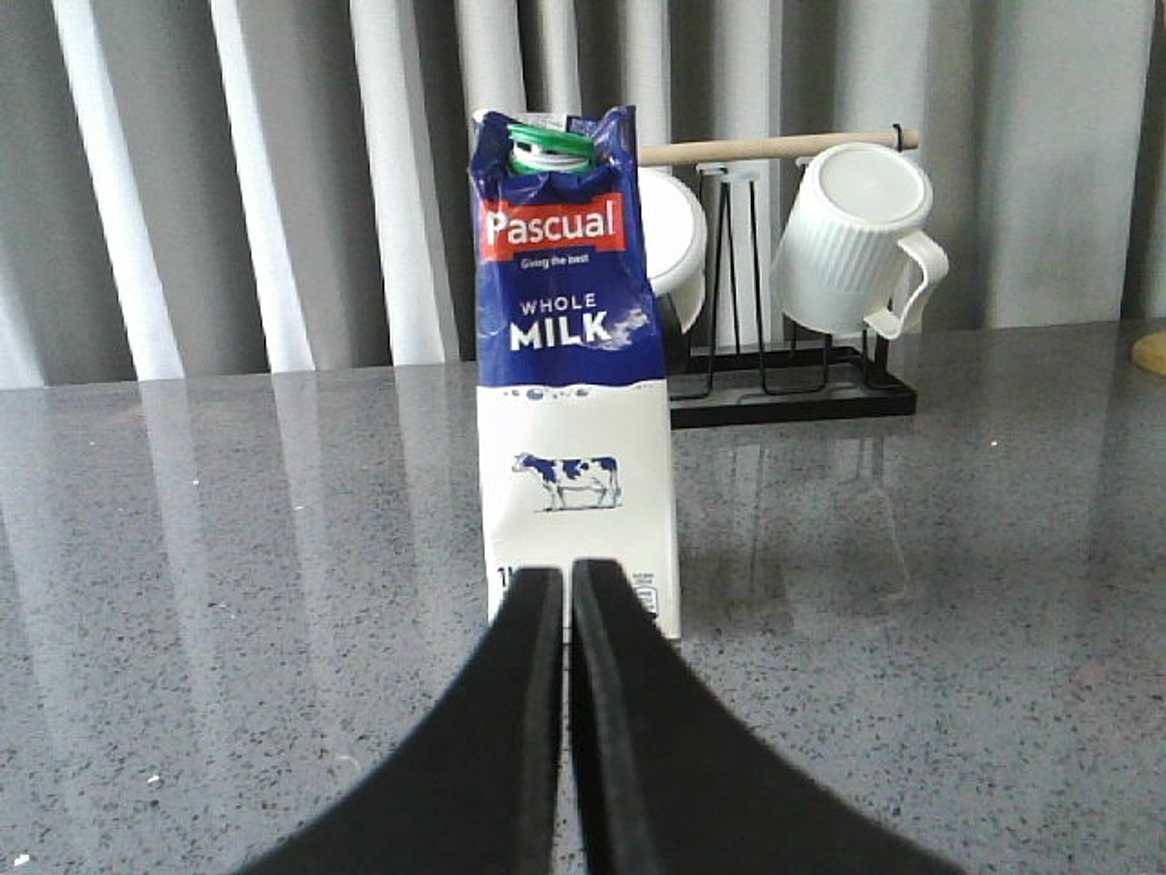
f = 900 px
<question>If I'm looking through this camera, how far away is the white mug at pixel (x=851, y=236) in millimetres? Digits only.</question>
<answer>521</answer>
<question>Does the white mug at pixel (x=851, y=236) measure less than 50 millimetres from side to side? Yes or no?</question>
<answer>No</answer>
